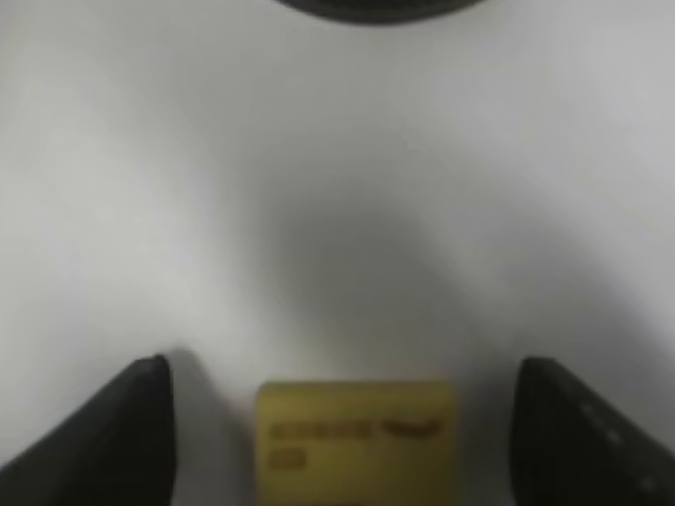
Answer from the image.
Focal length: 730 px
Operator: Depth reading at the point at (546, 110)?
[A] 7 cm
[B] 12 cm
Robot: B
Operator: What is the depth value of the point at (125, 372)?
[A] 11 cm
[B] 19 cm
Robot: A
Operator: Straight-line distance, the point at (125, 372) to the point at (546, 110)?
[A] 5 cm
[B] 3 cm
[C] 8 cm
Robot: C
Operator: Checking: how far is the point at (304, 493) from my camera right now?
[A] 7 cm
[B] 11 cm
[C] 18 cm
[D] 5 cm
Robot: B
